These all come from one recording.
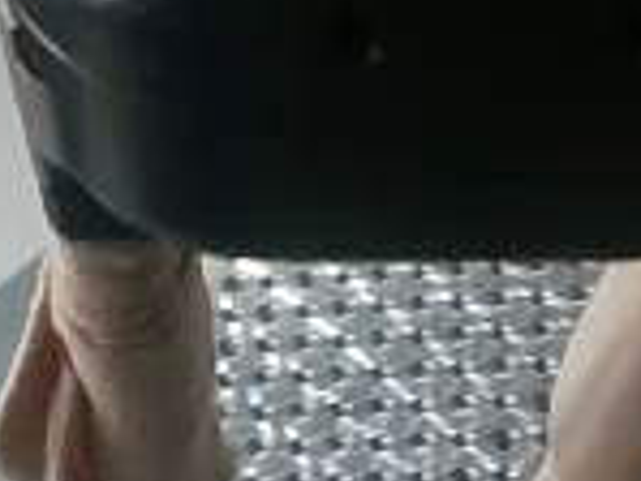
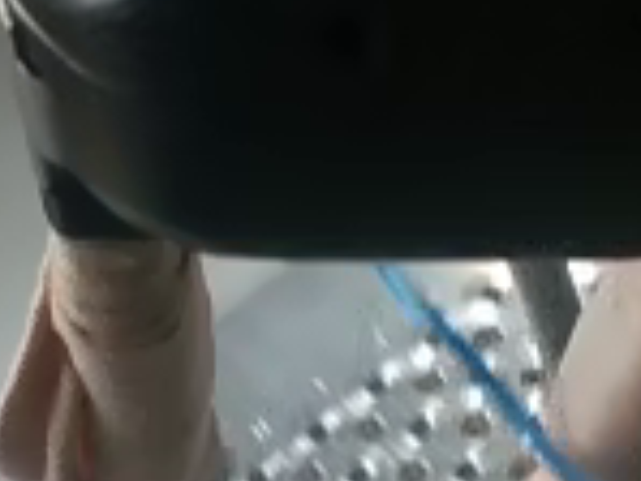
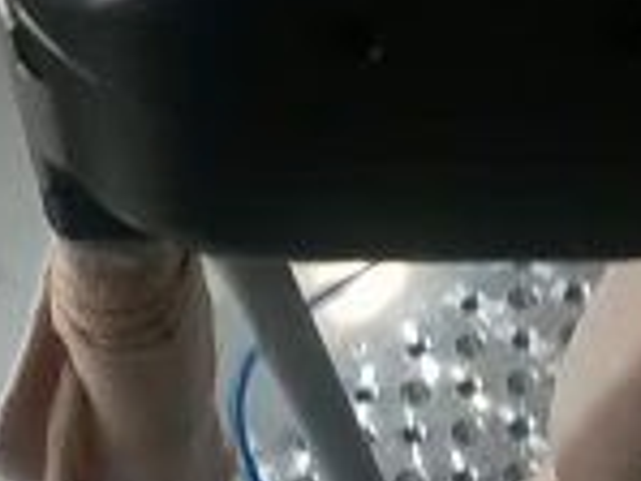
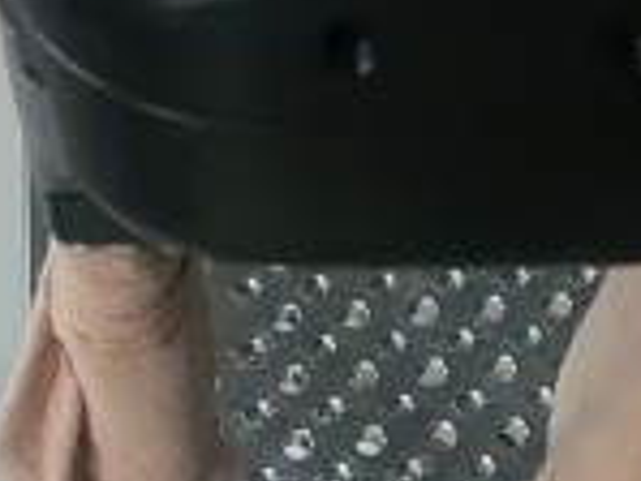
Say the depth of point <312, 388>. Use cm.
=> 36.6
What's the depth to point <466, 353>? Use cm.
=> 37.6
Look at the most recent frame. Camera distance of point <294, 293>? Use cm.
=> 38.2
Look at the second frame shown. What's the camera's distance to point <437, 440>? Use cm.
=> 32.2
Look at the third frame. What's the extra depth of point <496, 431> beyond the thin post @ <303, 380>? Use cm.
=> 8.9
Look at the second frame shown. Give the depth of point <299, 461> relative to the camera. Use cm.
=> 33.3
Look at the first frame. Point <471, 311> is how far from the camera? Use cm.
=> 47.1
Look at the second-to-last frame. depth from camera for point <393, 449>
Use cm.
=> 33.8
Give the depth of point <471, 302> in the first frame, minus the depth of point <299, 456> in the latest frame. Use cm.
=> 11.8
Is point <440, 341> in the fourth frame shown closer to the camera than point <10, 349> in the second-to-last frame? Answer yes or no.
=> yes
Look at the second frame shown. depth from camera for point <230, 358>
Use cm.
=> 36.6
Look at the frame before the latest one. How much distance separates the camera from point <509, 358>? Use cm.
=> 34.7
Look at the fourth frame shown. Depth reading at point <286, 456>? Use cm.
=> 35.4
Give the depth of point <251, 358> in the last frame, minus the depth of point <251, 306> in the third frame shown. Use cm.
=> 14.1
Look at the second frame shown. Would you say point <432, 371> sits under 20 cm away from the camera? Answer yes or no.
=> no
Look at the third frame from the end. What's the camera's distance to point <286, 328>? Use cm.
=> 36.7
